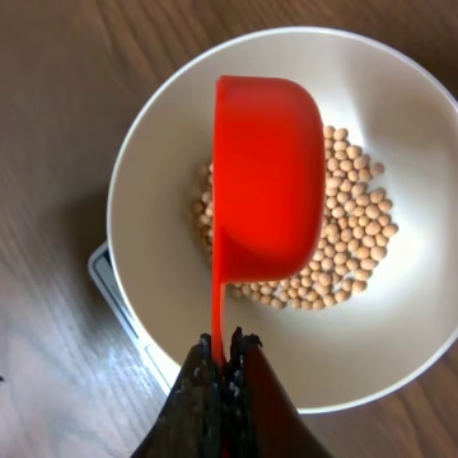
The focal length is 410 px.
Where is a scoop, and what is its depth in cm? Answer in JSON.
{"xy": [270, 148], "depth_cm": 9.3}
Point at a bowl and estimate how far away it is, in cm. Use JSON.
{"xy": [349, 350], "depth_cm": 20.2}
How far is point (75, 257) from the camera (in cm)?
32.8
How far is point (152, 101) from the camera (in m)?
0.20
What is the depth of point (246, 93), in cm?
9.9
